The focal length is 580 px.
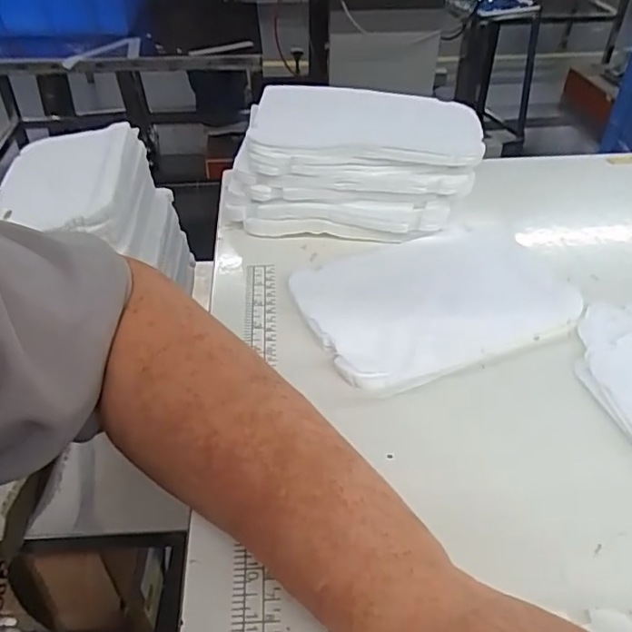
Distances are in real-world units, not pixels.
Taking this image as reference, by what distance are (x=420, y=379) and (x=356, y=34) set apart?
1.387 meters

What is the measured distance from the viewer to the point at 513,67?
2.548m

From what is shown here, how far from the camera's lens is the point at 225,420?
27.4 cm

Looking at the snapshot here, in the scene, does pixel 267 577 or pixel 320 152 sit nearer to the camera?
pixel 267 577

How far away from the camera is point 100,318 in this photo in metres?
0.292

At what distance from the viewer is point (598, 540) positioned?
0.979 feet

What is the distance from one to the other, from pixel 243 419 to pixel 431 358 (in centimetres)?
16.2

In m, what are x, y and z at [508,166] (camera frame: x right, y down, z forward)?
(0.208, -0.161, 0.623)

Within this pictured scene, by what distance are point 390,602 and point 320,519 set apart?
4.2 cm

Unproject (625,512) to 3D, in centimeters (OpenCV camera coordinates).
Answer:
(16.6, 10.6, 31.0)

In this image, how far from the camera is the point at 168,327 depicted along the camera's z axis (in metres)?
0.297

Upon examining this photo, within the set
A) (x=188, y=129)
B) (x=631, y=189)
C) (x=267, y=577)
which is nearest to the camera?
(x=267, y=577)

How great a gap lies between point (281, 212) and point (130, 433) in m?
0.253

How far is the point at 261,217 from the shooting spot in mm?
494

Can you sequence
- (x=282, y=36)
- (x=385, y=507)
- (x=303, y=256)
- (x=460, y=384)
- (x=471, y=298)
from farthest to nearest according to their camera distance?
(x=282, y=36) → (x=303, y=256) → (x=471, y=298) → (x=460, y=384) → (x=385, y=507)

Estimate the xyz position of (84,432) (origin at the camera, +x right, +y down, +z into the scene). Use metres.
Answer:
(-0.132, 0.067, 0.329)

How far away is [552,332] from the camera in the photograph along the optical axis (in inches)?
16.18

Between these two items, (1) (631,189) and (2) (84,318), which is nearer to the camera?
(2) (84,318)

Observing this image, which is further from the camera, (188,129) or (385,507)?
(188,129)

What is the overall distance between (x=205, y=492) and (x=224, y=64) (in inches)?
48.00

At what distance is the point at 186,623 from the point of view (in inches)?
10.41

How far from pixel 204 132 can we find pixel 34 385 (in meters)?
1.892

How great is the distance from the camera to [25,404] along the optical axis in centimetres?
25.8
